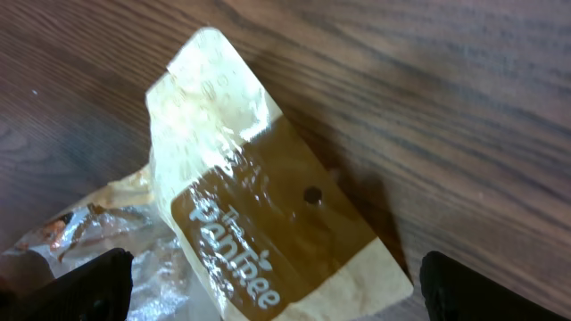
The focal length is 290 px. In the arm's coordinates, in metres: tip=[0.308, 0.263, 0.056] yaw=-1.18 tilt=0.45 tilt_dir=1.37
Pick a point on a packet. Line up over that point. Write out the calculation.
Packet: at (292, 261)
Going straight down, the gripper lands at: (307, 232)
Offset right in the picture: about -0.006 m
Offset up in the picture: about -0.013 m
Picture right, in the arm's axes = (cos(yaw), sin(yaw)) = (cos(-1.18), sin(-1.18)) = (0.381, -0.925)
Picture up, in the arm's axes = (-sin(yaw), cos(yaw)) = (0.925, 0.381)
Move = offset right * picture right + offset up * picture up = -0.006 * (0.381, -0.925) + (-0.013) * (0.925, 0.381) = (-0.014, 0.001) m
New position = tip + move = (0.308, 0.263) + (-0.014, 0.001) = (0.294, 0.264) m
Length of the move = sqrt((-0.014)^2 + 0.001^2) = 0.014 m
Already lined up (within 0.02 m)? 0.014 < 0.02, so yes
